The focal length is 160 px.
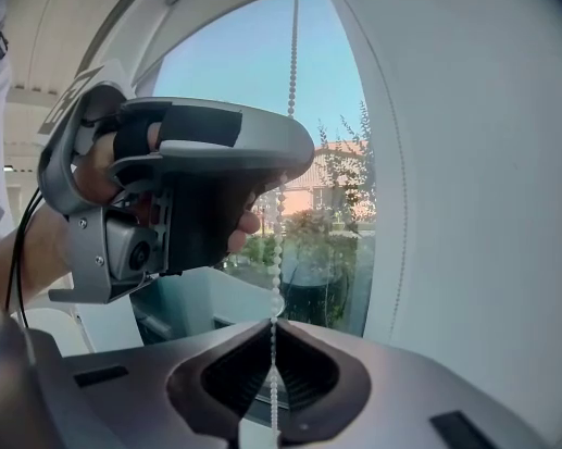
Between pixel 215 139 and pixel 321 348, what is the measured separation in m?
0.111

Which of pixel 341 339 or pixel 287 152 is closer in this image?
pixel 341 339

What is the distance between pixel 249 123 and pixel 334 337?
11.9 centimetres

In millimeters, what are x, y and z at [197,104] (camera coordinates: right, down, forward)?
(-47, -70, 78)

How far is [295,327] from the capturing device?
7.0cm

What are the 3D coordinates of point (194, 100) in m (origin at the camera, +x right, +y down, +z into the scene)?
(-0.050, -0.073, 0.078)

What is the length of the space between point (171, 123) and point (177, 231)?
74 mm

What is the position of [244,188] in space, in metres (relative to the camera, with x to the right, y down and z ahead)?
(-0.026, -0.026, 0.116)

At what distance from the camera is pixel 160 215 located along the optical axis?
4.17 inches

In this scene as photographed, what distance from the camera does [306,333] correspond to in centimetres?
6.4

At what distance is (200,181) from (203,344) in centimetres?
10.1

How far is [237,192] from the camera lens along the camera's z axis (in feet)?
0.379

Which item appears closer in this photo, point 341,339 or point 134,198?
point 341,339

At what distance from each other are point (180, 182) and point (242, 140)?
0.056 metres

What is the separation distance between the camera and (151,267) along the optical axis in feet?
0.350

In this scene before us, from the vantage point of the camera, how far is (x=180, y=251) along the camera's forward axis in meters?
0.115

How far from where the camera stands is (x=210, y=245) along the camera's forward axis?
0.120 metres

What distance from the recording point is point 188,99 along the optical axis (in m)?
0.077

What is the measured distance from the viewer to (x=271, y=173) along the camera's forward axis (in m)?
0.105

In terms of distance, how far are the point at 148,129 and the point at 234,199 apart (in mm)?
75
